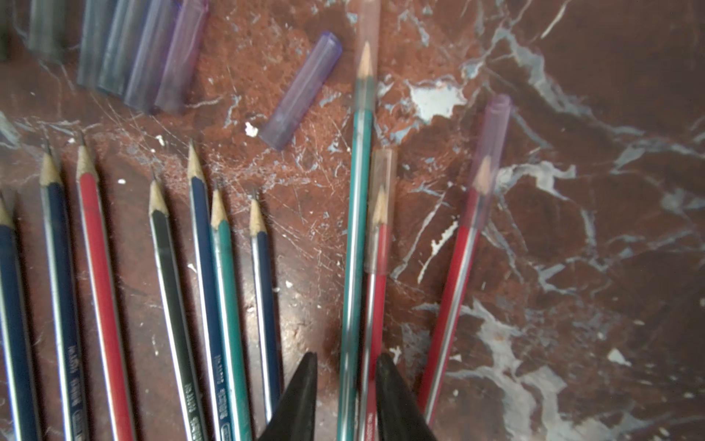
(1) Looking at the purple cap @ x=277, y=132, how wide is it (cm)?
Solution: 1 centimeter.
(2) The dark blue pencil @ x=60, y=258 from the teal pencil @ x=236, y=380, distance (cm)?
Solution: 10 centimeters.
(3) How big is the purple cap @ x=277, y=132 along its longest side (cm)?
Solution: 5 centimeters.
